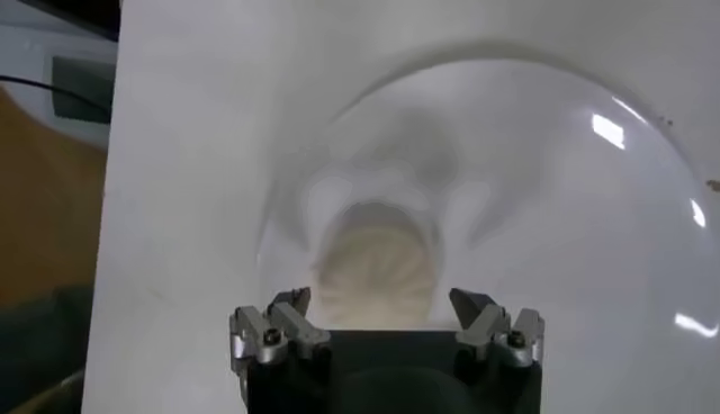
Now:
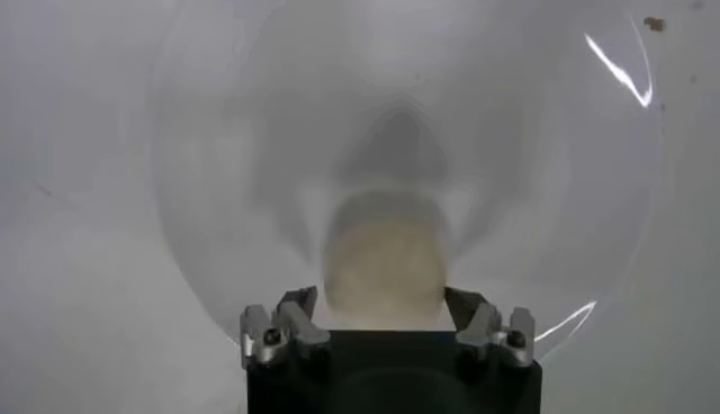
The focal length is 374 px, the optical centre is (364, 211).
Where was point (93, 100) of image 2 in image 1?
[205, 217]
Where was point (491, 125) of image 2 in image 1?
[558, 266]
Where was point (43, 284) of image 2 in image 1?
[141, 374]
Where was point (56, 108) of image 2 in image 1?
[173, 222]
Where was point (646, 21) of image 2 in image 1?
[709, 183]
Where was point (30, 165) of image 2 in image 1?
[145, 269]
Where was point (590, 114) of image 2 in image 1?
[651, 263]
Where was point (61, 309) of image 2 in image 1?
[153, 398]
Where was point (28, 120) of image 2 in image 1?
[148, 231]
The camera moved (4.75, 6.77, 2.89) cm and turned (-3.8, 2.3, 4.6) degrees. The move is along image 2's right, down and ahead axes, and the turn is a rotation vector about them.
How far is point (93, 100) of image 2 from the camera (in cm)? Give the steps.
Match in image 1: (205, 217)
Lens distortion: small
Without the rotation = (205, 217) rotated by (3.8, -2.3, -4.6) degrees = (187, 206)
Disparity in y = 206 - 100 = 106 px
Pixels from centre = 206 - 211 = -5 px
Depth = (focal length · move down - pixels from centre · move ahead) / disparity = (374 · 6.77 - (-5) · 2.89) / 106 = (2531.98 - (-14.45)) / 106 = 2546.43 / 106 = 24.0 cm
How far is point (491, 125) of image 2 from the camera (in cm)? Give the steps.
Match in image 1: (558, 266)
Lens distortion: small
Without the rotation = (558, 266) rotated by (3.8, -2.3, -4.6) degrees = (541, 225)
Disparity in y = 225 - 125 = 100 px
Pixels from centre = 225 - 211 = 14 px
Depth = (focal length · move down - pixels from centre · move ahead) / disparity = (374 · 6.77 - 14 · 2.89) / 100 = (2531.98 - 40.46) / 100 = 2491.52 / 100 = 24.9 cm
